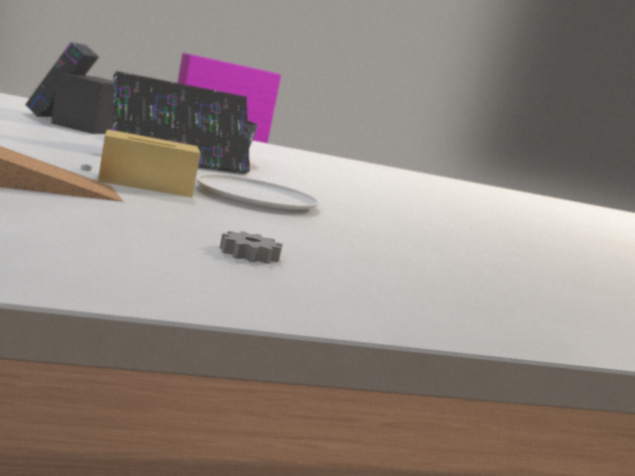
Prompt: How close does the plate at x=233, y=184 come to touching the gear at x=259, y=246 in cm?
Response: approximately 16.0cm

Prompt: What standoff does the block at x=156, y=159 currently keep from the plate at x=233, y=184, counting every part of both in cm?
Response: approximately 0.7cm

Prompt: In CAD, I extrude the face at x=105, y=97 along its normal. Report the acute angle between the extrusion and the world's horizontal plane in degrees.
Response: approximately 0 degrees

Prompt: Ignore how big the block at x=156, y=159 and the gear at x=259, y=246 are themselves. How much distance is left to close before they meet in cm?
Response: approximately 16.7cm

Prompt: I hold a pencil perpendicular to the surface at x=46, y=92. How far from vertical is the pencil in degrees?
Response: approximately 90 degrees

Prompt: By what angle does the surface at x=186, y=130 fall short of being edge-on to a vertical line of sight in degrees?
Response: approximately 30 degrees

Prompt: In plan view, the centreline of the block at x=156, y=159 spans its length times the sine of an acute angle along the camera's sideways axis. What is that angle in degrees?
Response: approximately 74 degrees

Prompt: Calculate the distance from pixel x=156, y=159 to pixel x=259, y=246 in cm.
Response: approximately 22.0cm

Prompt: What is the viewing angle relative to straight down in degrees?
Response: approximately 78 degrees

